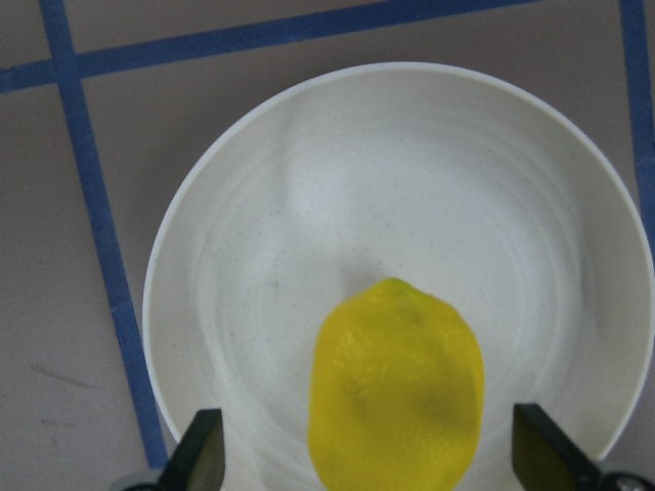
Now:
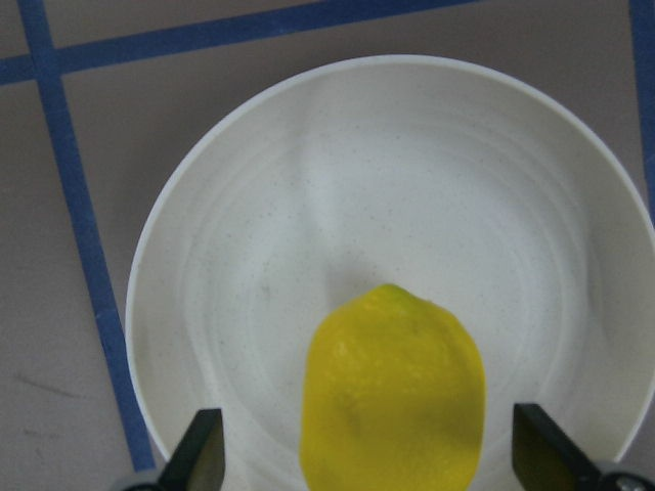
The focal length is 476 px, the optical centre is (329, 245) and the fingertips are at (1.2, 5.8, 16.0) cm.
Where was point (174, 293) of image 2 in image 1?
[188, 287]
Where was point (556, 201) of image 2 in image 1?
[551, 200]
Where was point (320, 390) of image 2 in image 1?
[329, 377]
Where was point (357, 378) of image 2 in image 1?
[364, 366]
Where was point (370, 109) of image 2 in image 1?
[375, 113]
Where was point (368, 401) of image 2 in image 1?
[374, 386]
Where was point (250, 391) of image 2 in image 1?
[259, 382]
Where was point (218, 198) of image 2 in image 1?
[230, 197]
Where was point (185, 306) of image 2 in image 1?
[198, 300]
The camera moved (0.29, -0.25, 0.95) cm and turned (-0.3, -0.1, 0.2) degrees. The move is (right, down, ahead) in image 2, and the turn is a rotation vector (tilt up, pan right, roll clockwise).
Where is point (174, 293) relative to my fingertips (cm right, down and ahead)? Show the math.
Match in image 1: (188, 287)
Lens distortion: small
Without the rotation = (188, 287) rotated by (0.3, 0.1, -0.2) degrees = (189, 285)
Parallax in x = 189 - 174 = 15 px
Pixels from centre = 189 - 329 = -140 px
Depth = (focal length * move right - pixels from centre * move ahead) / parallax = (476 * 0.29 - (-140) * 0.95) / 15 = (138.04 - (-133)) / 15 = 271.04 / 15 = 18.1 cm
Right of the camera = (x - centre x) * depth / focal length = (174 - 329) * 18.1 / 476 = -5.9 cm
Down from the camera = (y - centre y) * depth / focal length = (293 - 245) * 18.1 / 476 = 1.8 cm
Offset = (right, down, depth) - fingertips = (-5.9, 1.8, 18.1) - (1.2, 5.8, 16.0) = (-7.1, -4.0, 2.1) cm
Between the fingers? no
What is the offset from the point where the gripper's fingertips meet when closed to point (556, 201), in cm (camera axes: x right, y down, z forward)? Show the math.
Match in image 1: (551, 200)
Lens distortion: small
Without the rotation = (551, 200) rotated by (0.3, 0.1, -0.2) degrees = (552, 197)
Parallax in x = 552 - 556 = -4 px, too small to triangulate
Estimated depth: about 18.5 cm
Right of the camera = (x - centre x) * depth / focal length = (556 - 329) * 18.5 / 476 = 8.8 cm
Down from the camera = (y - centre y) * depth / focal length = (201 - 245) * 18.5 / 476 = -1.7 cm
Offset = (right, down, depth) - fingertips = (8.8, -1.7, 18.5) - (1.2, 5.8, 16.0) = (7.6, -7.5, 2.5) cm
Between the fingers? no
